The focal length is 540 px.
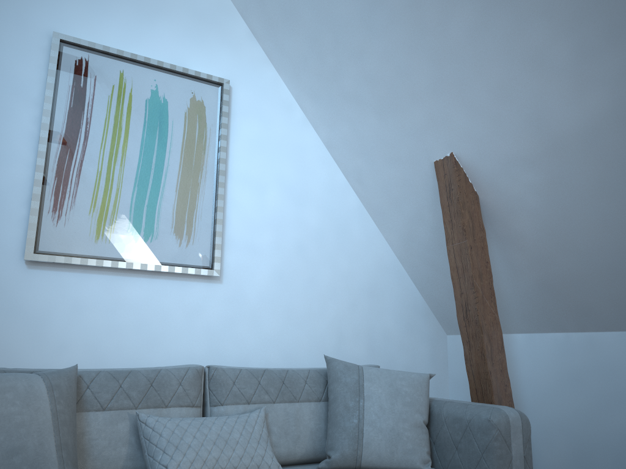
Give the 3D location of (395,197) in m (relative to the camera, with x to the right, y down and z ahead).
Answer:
(0.51, -0.23, 3.39)

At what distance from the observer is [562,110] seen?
234 cm

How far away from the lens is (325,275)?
11.2 ft

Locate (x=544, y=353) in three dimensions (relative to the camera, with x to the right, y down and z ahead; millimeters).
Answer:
(1347, 694, 3148)

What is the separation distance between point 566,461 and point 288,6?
297 cm

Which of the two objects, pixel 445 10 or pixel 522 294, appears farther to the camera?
pixel 522 294

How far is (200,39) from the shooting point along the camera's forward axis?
3.24 metres

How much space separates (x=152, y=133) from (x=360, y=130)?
120 cm

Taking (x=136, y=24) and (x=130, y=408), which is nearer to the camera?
(x=130, y=408)

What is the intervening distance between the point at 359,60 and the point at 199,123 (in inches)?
38.0

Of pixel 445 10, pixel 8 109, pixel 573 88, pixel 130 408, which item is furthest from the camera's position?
pixel 8 109

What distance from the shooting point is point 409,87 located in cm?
283

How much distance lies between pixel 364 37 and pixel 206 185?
3.86 ft

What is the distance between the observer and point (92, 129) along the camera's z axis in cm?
279

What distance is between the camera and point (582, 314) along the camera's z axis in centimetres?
290

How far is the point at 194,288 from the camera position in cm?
296

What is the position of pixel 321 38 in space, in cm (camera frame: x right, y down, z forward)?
(5, -111, 305)

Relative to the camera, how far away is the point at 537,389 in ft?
10.4

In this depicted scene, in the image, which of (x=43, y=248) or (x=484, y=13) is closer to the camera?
(x=484, y=13)

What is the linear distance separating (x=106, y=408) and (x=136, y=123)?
155 cm

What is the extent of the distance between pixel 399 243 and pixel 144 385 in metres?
2.01

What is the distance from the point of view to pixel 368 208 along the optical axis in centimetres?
363

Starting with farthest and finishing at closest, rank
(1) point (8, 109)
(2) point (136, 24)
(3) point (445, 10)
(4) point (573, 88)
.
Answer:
(2) point (136, 24), (1) point (8, 109), (3) point (445, 10), (4) point (573, 88)
